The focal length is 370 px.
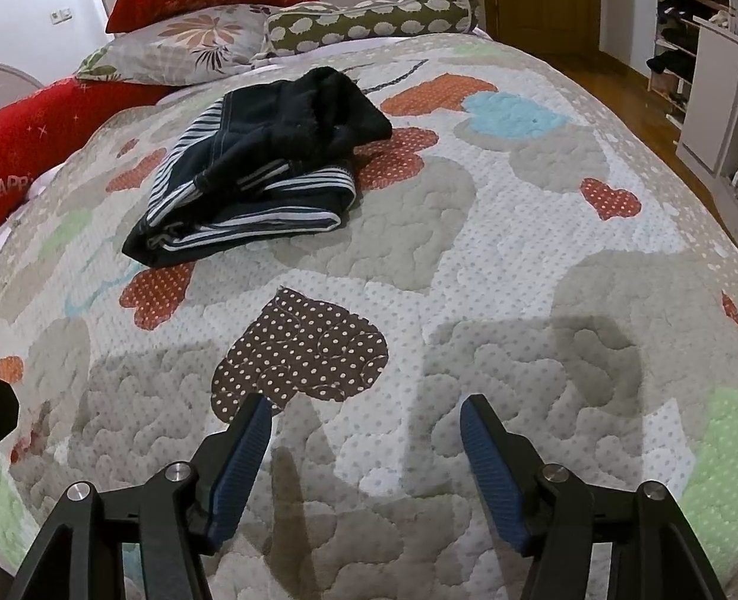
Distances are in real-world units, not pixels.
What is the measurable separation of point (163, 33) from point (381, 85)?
0.584 meters

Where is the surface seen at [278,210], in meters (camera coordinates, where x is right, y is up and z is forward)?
(-0.051, 0.050, 0.197)

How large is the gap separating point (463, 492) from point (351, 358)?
0.233 feet

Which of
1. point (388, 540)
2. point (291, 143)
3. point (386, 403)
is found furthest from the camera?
point (291, 143)

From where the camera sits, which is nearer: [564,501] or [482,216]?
[564,501]

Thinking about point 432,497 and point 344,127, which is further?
point 344,127

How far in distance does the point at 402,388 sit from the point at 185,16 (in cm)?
92.8

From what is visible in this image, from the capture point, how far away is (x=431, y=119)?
284 millimetres

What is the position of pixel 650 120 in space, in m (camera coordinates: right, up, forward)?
(1.540, 0.984, 1.365)

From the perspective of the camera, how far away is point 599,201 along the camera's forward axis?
0.195 metres

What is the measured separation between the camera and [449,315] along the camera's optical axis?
159 millimetres

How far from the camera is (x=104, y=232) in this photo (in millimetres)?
277

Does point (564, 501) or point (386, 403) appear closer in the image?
point (564, 501)

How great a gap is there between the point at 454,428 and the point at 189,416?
4.50 inches

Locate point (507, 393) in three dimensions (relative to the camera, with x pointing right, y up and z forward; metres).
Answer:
(0.053, -0.036, 0.130)

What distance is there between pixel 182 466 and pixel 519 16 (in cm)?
293.6

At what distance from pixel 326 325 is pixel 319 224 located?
69 mm

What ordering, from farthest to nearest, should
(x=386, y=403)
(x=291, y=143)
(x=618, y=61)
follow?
(x=618, y=61) > (x=291, y=143) > (x=386, y=403)

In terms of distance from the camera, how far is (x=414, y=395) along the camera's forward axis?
13.6 cm

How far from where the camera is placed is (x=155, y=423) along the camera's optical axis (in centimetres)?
14.5

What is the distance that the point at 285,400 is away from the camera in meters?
0.142

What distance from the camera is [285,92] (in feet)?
0.762

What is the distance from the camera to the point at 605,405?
120mm
